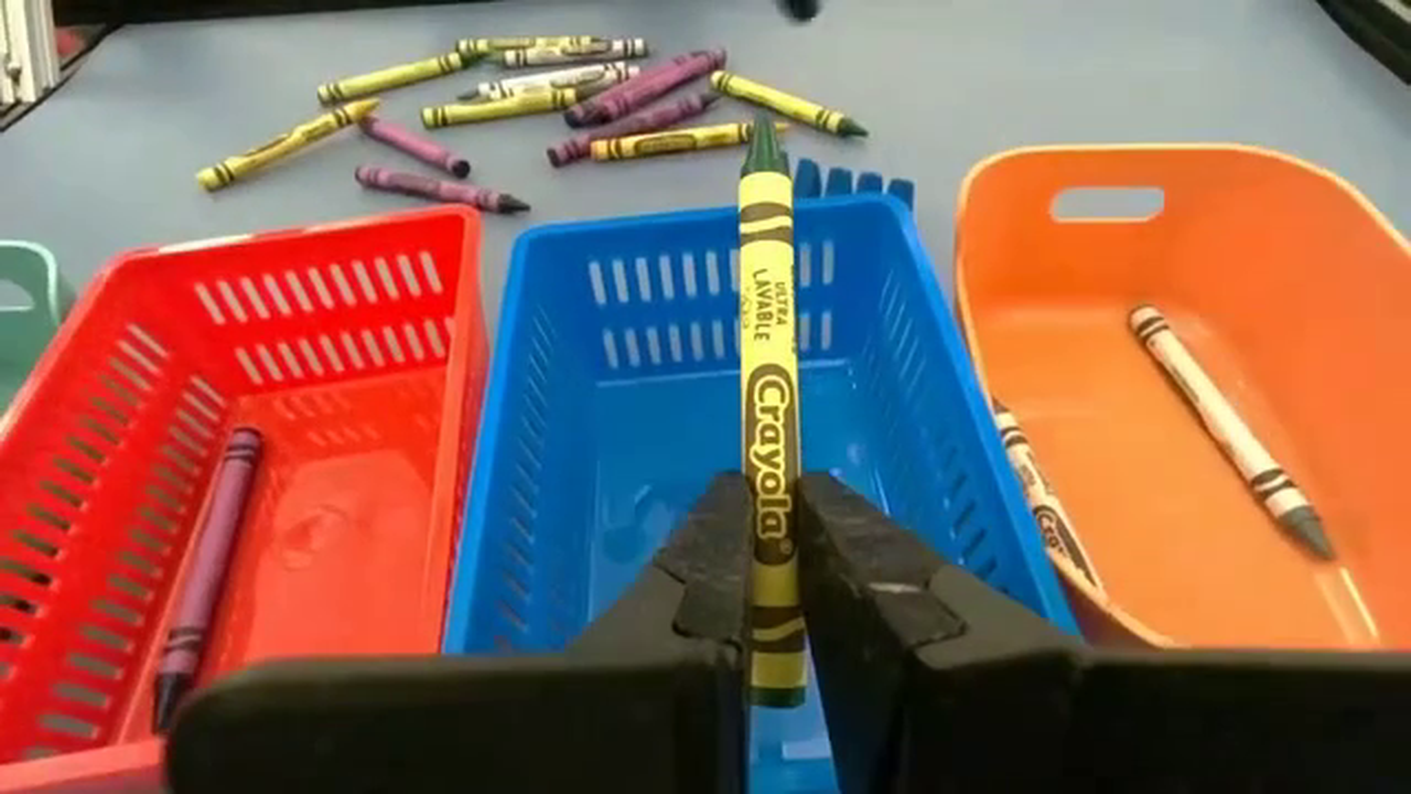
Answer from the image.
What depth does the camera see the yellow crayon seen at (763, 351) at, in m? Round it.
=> 0.11 m from the camera.
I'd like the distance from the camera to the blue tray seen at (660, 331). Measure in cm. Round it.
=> Roughly 23 cm from the viewpoint.
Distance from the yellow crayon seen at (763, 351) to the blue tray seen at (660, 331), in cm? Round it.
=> I'd say 13 cm.
